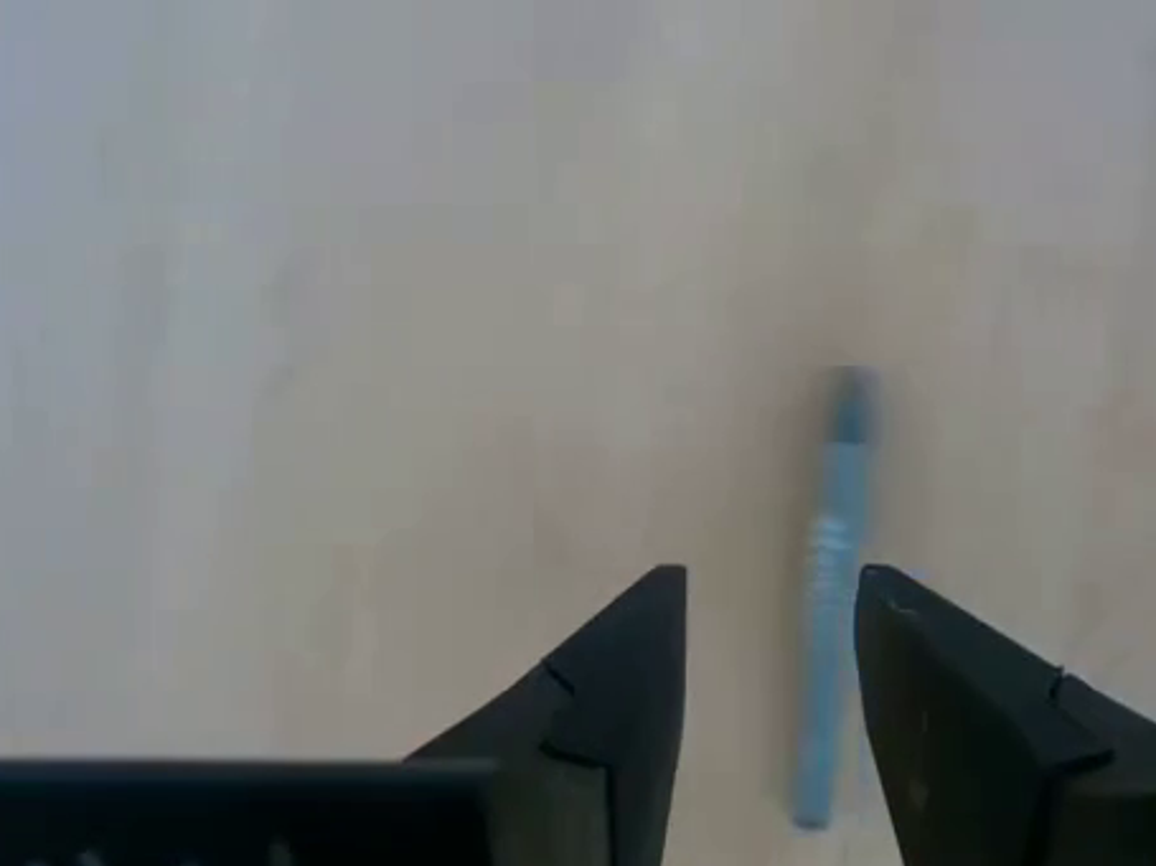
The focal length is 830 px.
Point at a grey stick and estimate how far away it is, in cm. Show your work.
Location: (829, 598)
Edge pixels: (808, 829), (853, 369)
Span in pixels = √((853 - 808)² + (829 - 369)²) = 462 px
Actual span ≈ 9.2 cm
Depth = focal length · actual span / span in pixels = 830 · 9.2 / 462 = 16.5 cm
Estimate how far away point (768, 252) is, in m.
0.157
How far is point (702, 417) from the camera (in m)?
0.161
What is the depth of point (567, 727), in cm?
6.3
